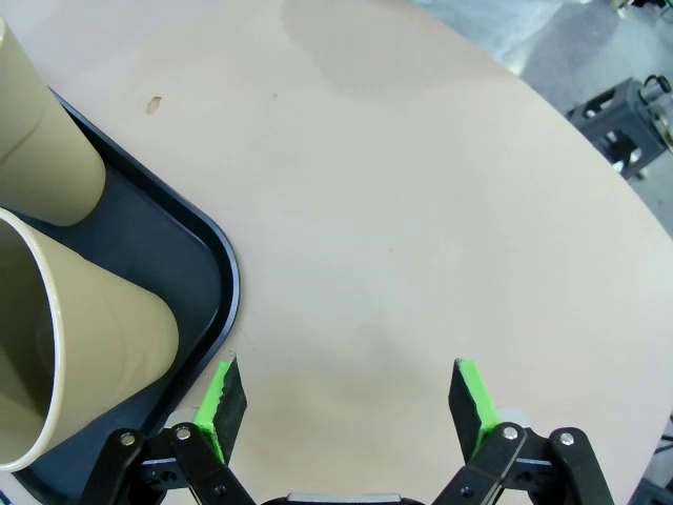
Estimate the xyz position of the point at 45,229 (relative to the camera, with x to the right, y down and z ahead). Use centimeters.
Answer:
(-22.5, -2.7, 22.9)

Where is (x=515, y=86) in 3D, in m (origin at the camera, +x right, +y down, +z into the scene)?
(0.166, -0.169, 0.308)

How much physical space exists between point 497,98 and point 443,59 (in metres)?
0.06

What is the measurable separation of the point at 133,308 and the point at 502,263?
9.85 inches

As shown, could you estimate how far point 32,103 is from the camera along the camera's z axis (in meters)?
0.13

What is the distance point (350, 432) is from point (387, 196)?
6.60 inches

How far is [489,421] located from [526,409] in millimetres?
202

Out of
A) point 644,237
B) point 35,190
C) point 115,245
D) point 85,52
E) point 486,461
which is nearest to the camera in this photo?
point 486,461

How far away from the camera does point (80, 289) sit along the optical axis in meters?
0.10

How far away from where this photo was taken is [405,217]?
27.0cm

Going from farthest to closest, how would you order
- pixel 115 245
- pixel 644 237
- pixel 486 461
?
pixel 644 237, pixel 115 245, pixel 486 461

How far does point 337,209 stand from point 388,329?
90mm

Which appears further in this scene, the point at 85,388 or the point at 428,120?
the point at 428,120

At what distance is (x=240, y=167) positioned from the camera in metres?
0.26

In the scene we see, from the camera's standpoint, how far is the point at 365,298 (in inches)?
10.11

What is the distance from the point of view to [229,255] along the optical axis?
9.30 inches

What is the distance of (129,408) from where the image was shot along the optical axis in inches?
8.66

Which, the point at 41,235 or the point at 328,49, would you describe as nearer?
the point at 41,235

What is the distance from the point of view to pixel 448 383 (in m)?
0.26

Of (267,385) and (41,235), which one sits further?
(267,385)

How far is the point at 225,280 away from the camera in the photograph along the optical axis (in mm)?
239

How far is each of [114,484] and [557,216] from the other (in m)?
0.34

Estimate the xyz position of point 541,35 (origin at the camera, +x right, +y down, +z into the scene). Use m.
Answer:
(0.958, -1.097, 1.406)
